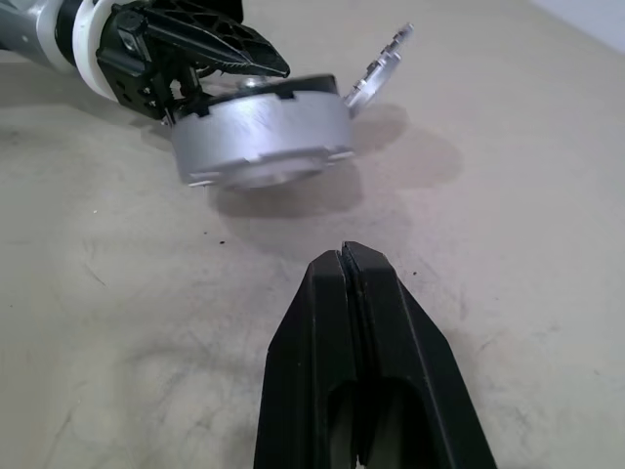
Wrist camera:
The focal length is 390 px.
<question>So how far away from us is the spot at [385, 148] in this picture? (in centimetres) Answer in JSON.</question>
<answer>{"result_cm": 27.8}</answer>
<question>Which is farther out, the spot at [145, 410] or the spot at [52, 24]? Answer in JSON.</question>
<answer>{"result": "spot at [52, 24]"}</answer>
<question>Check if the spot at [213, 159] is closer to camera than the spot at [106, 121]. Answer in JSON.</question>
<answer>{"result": true}</answer>
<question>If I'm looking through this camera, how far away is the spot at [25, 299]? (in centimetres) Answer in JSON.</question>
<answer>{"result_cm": 17.3}</answer>
